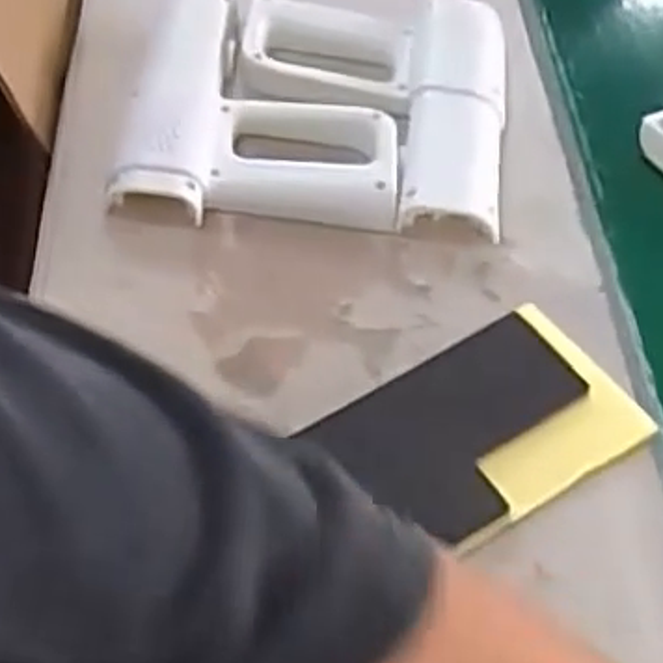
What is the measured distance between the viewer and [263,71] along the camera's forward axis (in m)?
0.701

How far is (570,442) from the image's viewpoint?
549 mm

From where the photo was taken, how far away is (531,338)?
600mm

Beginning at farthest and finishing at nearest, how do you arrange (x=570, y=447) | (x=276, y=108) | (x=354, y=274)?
(x=276, y=108) → (x=354, y=274) → (x=570, y=447)

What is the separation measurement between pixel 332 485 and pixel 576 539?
0.331 m

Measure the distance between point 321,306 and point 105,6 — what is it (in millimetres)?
305

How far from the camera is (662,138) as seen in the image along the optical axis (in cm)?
69.6

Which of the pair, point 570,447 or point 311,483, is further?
point 570,447

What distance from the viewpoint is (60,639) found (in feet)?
0.942

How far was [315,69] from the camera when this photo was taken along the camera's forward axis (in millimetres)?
723

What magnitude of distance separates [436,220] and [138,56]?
24.0 cm

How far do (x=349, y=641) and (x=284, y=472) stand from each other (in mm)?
48

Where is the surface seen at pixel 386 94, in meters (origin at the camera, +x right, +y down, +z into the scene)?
(0.037, -0.158, 0.696)

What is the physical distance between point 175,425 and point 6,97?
0.432m

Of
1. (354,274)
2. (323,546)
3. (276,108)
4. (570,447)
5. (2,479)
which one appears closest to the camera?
(2,479)

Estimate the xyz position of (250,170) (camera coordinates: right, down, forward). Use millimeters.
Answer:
(-51, -101, 653)

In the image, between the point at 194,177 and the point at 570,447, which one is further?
the point at 194,177

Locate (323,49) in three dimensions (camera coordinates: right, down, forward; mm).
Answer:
(-6, -200, 734)

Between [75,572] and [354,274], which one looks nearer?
[75,572]

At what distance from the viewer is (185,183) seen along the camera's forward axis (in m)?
0.627

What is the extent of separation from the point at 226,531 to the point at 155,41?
52.0cm

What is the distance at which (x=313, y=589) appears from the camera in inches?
11.57

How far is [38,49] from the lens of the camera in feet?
2.461
